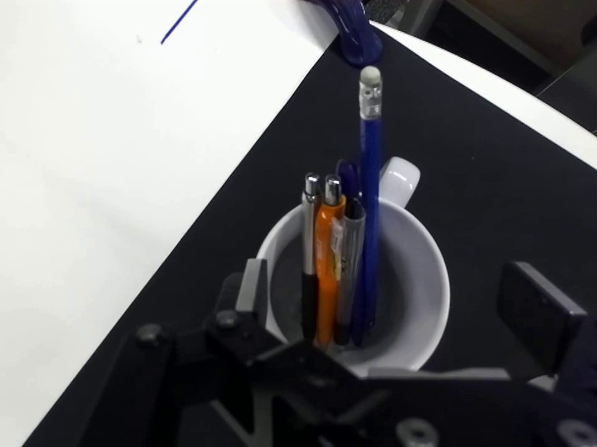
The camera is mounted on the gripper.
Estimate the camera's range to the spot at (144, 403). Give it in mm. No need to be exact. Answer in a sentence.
The distance between the lens and the spot at (144, 403) is 83mm.

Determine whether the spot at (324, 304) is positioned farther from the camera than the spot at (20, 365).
no

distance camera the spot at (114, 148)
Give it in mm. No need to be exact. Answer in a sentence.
The photo places the spot at (114, 148) at a depth of 299mm.

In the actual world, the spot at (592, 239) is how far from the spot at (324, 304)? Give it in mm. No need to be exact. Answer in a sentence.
The spot at (324, 304) lies at a distance from the spot at (592, 239) of about 216mm.

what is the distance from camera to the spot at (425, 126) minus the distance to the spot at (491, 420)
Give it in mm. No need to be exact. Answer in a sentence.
Measured from the camera, the spot at (425, 126) sits behind the spot at (491, 420) by 234mm.

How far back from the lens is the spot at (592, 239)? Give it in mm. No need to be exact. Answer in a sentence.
The camera is separated from the spot at (592, 239) by 299mm.

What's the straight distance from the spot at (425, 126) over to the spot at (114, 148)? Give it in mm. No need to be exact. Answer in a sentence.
The spot at (425, 126) and the spot at (114, 148) are 223mm apart.

